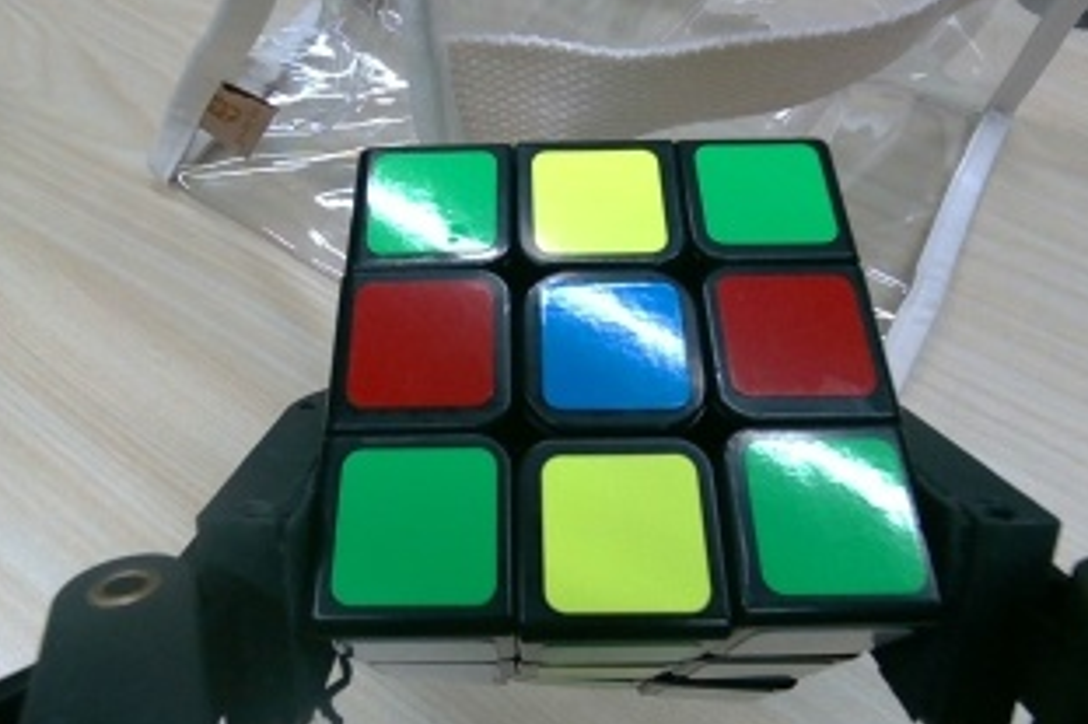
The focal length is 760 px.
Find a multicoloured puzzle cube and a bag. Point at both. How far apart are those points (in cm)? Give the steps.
Multicoloured puzzle cube: pixel (620, 508), depth ≈ 6.0 cm
Bag: pixel (883, 61), depth ≈ 17.6 cm
Offset in the image plane ≈ 11.4 cm
Depth offset = 17.6 - 6.0 = 11.6 cm
Straight-line distance = sqrt(offset in the image plane^2 + depth offset^2) = sqrt(11.4^2 + 11.6^2) = 16.3 cm
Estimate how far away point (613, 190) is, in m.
0.07
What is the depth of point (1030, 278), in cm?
25.2
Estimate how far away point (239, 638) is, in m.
0.07
